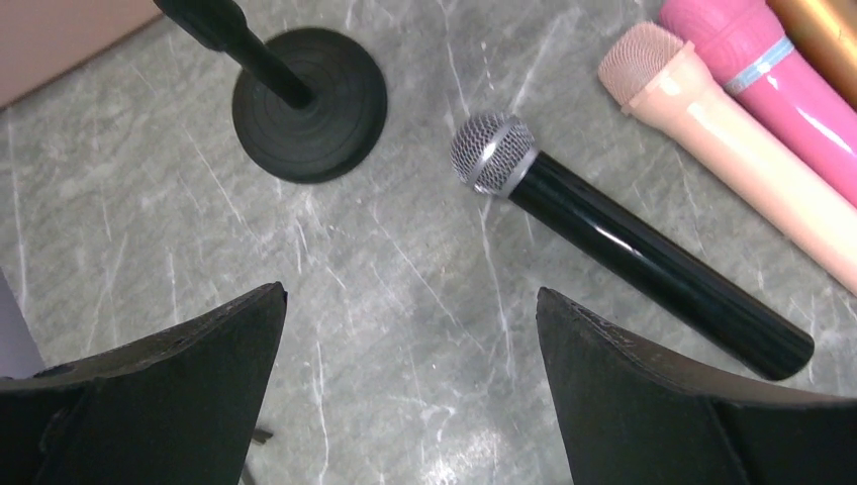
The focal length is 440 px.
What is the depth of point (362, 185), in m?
0.30
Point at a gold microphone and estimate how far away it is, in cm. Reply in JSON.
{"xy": [820, 20], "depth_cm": 24.3}
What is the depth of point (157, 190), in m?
0.33
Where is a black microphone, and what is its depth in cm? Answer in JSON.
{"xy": [501, 166], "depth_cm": 24.9}
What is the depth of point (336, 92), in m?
0.29
